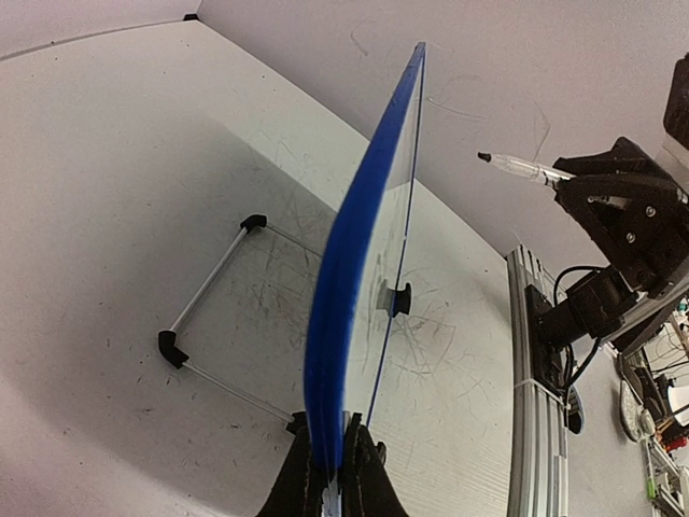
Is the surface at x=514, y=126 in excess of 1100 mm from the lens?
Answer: No
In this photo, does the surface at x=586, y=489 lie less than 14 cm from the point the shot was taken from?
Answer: No
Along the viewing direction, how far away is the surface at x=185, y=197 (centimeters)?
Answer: Around 29.6 cm
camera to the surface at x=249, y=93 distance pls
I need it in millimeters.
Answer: Around 462 mm
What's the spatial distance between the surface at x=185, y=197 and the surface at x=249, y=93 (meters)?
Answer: Around 0.239 m
